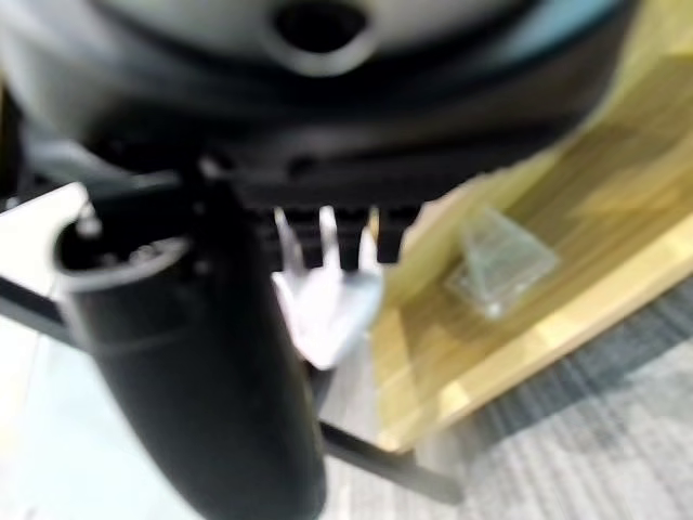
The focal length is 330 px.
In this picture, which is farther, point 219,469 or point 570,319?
point 570,319

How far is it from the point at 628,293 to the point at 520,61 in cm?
27.8

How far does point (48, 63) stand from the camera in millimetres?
40

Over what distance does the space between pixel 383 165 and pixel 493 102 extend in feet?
0.058

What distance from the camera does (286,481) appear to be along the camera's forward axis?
7.1 centimetres

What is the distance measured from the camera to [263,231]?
160 millimetres

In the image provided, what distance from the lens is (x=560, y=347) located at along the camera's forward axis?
27.4 cm

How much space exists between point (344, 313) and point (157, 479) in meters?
0.644

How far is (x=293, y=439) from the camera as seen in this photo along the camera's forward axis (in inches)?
2.66

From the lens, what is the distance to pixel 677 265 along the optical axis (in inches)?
8.80

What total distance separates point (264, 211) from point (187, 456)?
0.344 ft

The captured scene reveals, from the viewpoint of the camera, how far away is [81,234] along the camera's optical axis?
0.055 meters

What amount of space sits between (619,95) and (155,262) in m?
0.491

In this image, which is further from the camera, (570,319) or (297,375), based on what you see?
(570,319)

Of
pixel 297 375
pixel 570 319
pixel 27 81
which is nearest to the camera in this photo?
pixel 27 81

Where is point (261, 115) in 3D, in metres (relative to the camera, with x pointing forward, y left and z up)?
(0.045, 0.011, 0.021)

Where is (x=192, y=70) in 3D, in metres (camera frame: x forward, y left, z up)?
(0.041, 0.019, 0.025)

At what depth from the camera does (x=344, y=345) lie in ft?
0.663

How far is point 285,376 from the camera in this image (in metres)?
0.063

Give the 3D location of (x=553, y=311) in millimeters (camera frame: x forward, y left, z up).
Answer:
(290, -188, -38)

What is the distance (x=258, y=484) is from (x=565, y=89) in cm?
9.0

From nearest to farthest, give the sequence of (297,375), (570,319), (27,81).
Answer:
(27,81), (297,375), (570,319)
